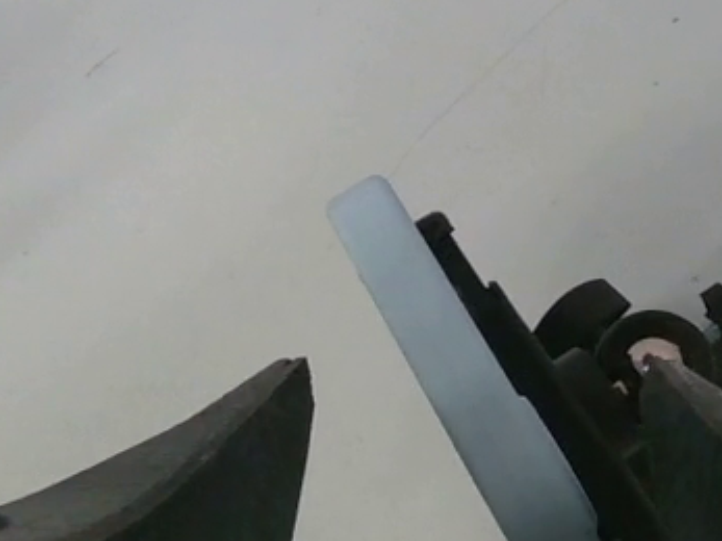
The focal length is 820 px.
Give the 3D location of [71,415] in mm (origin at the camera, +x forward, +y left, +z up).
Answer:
(438, 145, -74)

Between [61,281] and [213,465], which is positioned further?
[61,281]

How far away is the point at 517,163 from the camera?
0.401 m

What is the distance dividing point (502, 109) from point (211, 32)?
19.0cm

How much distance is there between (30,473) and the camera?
0.434m

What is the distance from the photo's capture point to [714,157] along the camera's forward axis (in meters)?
0.367

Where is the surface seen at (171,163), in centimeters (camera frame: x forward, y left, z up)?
(47.4, 10.4, 6.0)

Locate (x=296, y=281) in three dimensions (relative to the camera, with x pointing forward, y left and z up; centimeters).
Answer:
(42.0, 3.1, -0.6)

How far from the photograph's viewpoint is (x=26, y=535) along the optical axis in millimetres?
75

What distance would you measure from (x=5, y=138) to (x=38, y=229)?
7.3 cm

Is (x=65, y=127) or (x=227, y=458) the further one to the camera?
(x=65, y=127)

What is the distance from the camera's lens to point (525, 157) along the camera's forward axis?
1.317 ft

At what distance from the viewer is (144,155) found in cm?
48.3

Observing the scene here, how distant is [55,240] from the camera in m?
0.482

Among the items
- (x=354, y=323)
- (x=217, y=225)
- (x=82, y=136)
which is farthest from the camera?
(x=82, y=136)

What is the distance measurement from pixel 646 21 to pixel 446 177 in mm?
132

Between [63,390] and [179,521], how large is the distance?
0.380 meters

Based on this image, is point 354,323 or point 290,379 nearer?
point 290,379

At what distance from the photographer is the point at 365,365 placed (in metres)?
0.392

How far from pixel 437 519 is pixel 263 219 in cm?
18.1

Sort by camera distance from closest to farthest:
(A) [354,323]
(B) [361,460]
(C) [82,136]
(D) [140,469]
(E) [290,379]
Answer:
(D) [140,469] → (E) [290,379] → (B) [361,460] → (A) [354,323] → (C) [82,136]

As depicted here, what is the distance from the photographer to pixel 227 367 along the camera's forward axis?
0.417 metres

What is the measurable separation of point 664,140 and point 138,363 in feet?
0.942
